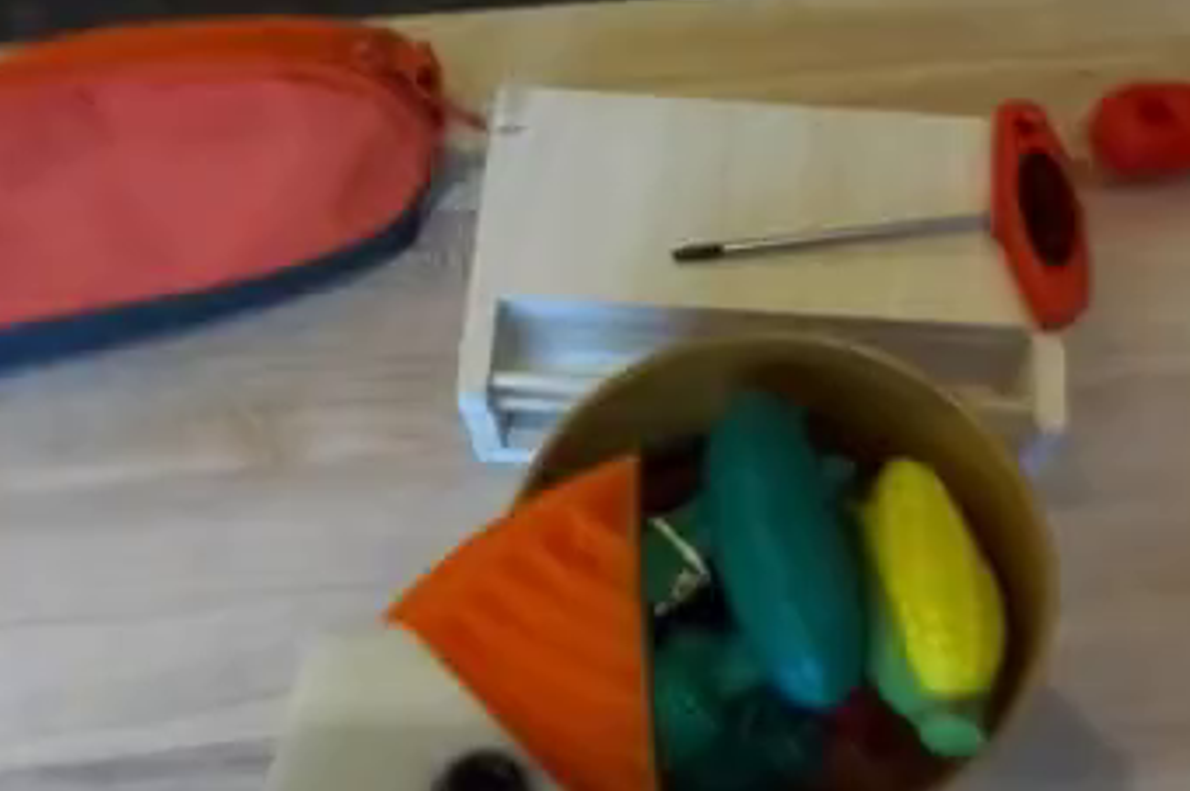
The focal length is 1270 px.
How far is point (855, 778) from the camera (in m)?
0.358
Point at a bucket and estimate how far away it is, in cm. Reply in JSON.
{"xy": [813, 624], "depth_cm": 34.1}
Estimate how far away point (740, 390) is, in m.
0.393
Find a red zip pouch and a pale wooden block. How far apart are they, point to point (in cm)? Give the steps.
Red zip pouch: at (64, 194), depth ≈ 43.0 cm
Pale wooden block: at (638, 183), depth ≈ 46.2 cm
Gap across the image ≈ 19.4 cm
Depth gap = 46.2 - 43.0 = 3.2 cm
Total distance = √(gap across the image² + depth gap²) = √(19.4² + 3.2²) = 19.7 cm
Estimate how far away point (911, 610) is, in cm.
33.4
